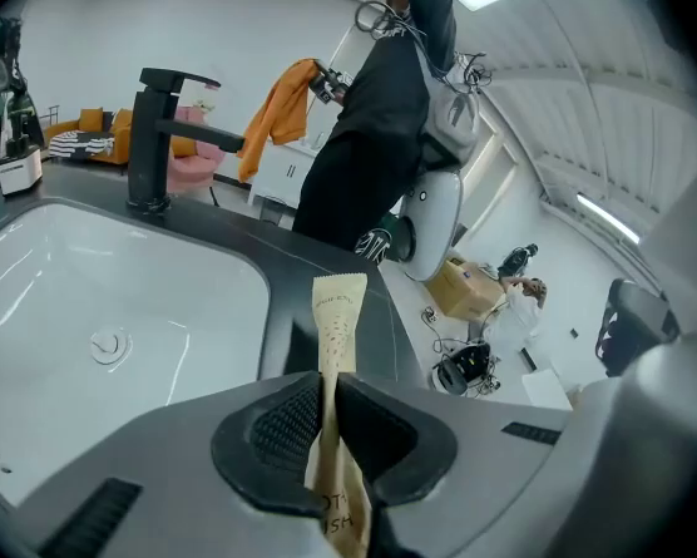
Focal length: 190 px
Give the depth of the point at (459, 275) relative to the camera. Give it in m. Answer: 2.37 meters.
Determine whether the point at (369, 124) or the point at (266, 163) is closer to the camera. Answer: The point at (369, 124).
If I'm looking through this camera, how far away is the point at (485, 246), in m? Answer: 3.82 meters.
How far off is the point at (490, 173) from whoever took this picture, in m? Answer: 2.94 meters.
For the log: distance between the point at (461, 364) and the point at (263, 216), in m? Answer: 2.47 meters.
What's the distance from my viewpoint to the point at (461, 364), in m? Answer: 1.57 meters.
Can you tell how far the point at (263, 216) is from the camera, in m? Answer: 1.85 meters.
